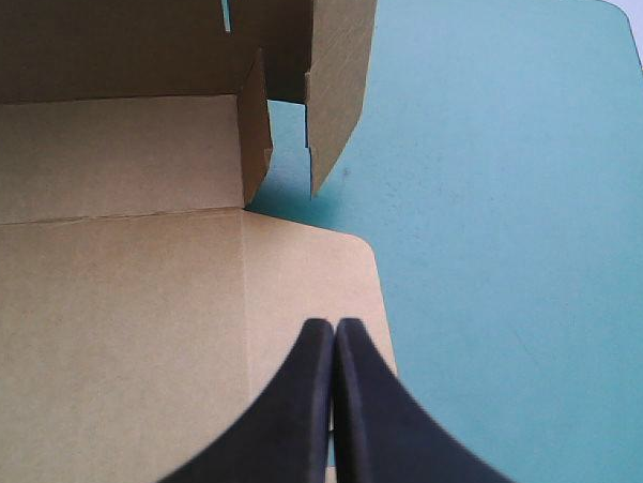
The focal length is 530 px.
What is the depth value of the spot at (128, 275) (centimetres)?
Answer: approximately 37.5cm
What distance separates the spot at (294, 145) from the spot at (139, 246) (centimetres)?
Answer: approximately 16.8cm
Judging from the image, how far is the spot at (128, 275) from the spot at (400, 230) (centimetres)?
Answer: approximately 21.4cm
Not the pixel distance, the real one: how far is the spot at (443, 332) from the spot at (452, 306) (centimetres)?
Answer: approximately 2.3cm
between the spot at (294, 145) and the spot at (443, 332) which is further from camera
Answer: the spot at (294, 145)
